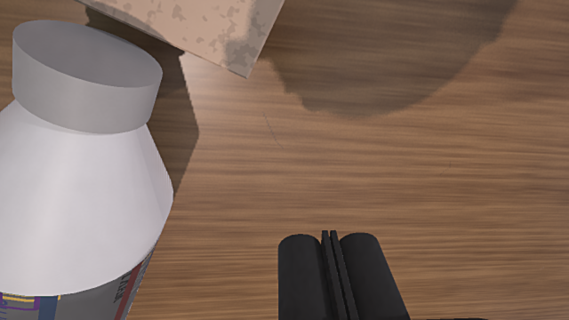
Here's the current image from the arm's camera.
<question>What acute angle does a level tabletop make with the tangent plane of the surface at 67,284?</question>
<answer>19 deg.</answer>
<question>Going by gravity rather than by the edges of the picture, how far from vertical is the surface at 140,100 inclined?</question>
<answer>31 deg.</answer>
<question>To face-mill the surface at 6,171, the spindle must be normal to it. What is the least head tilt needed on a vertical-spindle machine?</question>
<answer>38 deg.</answer>
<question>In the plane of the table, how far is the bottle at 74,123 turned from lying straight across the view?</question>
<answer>62 deg.</answer>
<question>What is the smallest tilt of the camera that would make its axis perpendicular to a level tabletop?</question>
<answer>37 deg.</answer>
